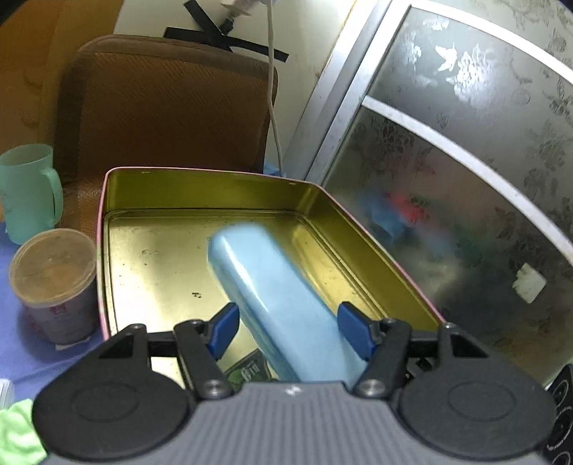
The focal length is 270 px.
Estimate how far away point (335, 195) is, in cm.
59.2
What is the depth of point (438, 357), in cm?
7.1
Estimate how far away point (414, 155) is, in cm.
44.6
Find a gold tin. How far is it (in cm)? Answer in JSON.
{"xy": [158, 218], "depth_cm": 29.9}
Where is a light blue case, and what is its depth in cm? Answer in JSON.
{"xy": [289, 322], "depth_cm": 13.3}
